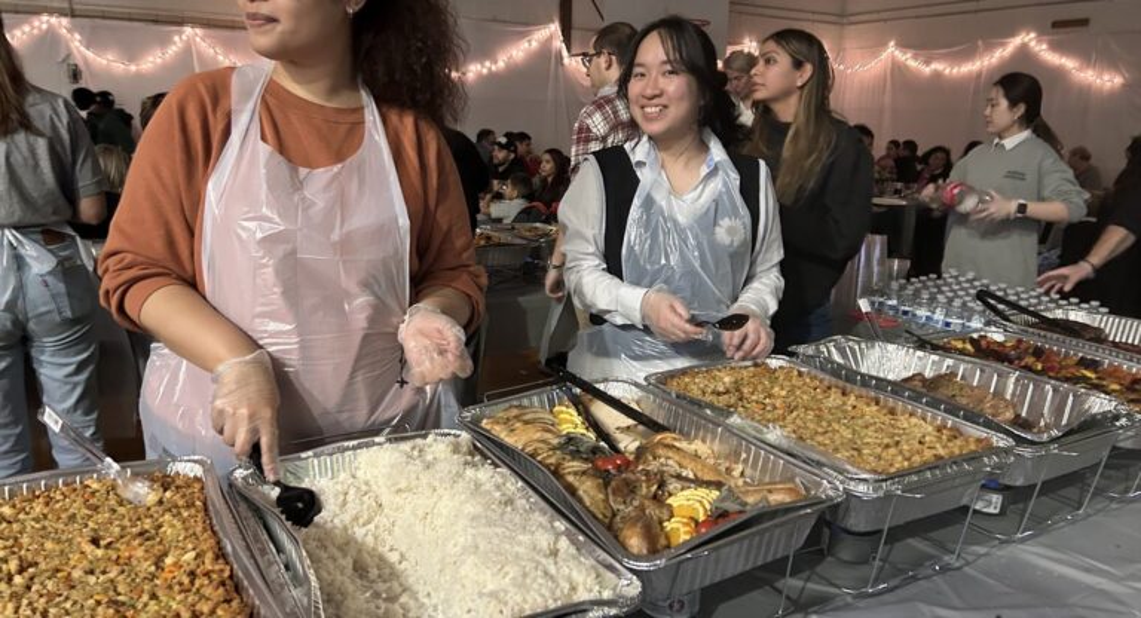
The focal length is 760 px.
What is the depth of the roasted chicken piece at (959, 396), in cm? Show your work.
Edge pixels: (908, 376), (1017, 418)
Actual size ≈ 24.8 cm
Size in the image = √((1017 - 908)² + (418 - 376)²) = 117 px
Depth = focal length × actual size / size in the image = 760 × 24.8 / 117 = 161.1 cm
